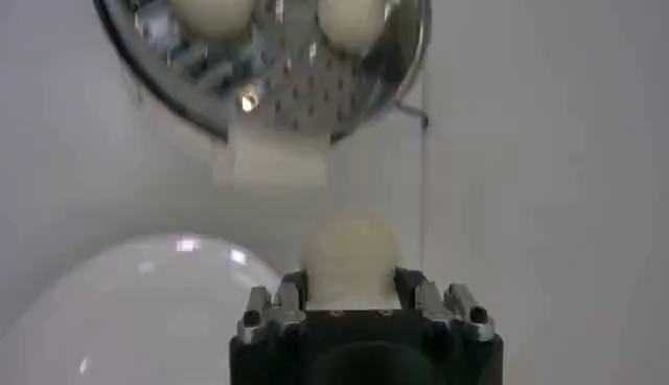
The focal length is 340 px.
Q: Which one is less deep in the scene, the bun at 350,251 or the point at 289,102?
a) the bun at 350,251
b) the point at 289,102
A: a)
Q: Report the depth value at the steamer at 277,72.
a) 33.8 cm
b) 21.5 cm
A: a)
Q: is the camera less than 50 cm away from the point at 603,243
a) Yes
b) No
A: b)
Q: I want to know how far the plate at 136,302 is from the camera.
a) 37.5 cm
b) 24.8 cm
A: a)
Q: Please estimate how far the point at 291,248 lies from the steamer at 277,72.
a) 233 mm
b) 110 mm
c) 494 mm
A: a)
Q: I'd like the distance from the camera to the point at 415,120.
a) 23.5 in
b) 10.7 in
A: a)
